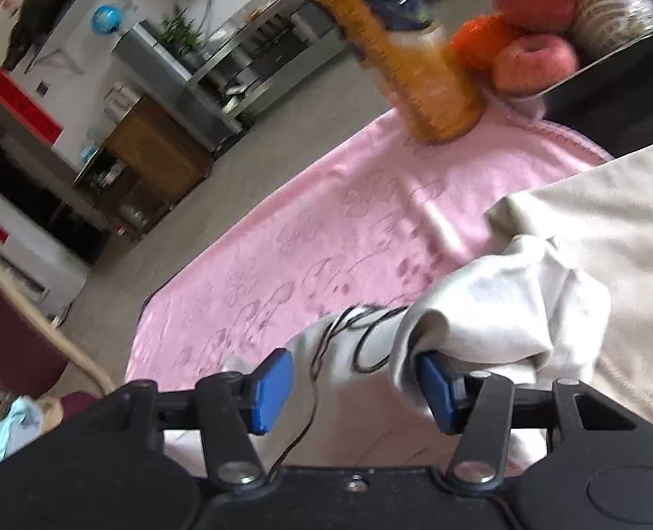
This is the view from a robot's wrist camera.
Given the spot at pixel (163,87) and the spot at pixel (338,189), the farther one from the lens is the spot at pixel (163,87).
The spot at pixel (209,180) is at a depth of 224 centimeters.
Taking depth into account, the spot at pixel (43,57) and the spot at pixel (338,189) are 246 centimeters apart.
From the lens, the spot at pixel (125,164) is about 217 centimeters away.
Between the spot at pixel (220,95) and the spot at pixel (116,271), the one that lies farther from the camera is the spot at pixel (116,271).
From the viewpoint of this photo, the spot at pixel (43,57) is 175 centimeters away.
